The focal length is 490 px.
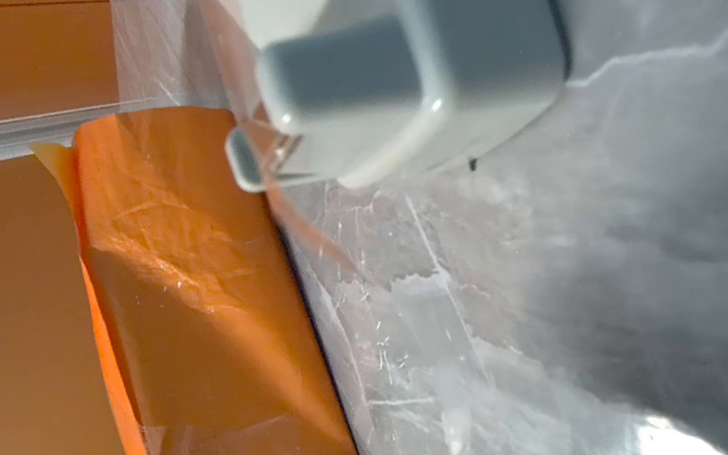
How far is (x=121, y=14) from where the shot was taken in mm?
539

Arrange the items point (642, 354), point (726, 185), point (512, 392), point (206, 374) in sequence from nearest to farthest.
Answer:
point (726, 185), point (642, 354), point (512, 392), point (206, 374)

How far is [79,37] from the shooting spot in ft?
2.261

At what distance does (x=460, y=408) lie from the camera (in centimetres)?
14.2

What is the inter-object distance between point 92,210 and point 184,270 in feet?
0.138

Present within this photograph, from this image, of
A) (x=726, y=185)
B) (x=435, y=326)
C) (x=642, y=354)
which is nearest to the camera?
(x=726, y=185)

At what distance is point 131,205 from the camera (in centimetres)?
22.9

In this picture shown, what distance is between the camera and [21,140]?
888 millimetres

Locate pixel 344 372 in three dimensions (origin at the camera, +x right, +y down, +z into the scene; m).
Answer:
(-0.006, 0.061, 0.231)

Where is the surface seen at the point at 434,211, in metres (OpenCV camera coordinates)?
(0.019, -0.004, 0.124)

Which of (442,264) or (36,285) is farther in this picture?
(36,285)

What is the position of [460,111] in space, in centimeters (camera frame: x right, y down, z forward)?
(1.4, -1.6, 6.9)

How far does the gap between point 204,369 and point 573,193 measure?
0.626 feet

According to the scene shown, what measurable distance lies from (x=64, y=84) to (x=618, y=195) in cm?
88.6

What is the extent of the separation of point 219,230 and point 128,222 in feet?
0.112

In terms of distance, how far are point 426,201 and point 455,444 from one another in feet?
0.249

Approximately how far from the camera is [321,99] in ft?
0.211

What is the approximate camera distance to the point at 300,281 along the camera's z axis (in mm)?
250

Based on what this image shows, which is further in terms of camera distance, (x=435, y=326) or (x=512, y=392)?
(x=435, y=326)

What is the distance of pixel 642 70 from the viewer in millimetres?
63

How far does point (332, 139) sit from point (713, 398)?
0.069m

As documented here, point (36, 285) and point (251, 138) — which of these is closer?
point (251, 138)

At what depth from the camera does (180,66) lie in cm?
35.3
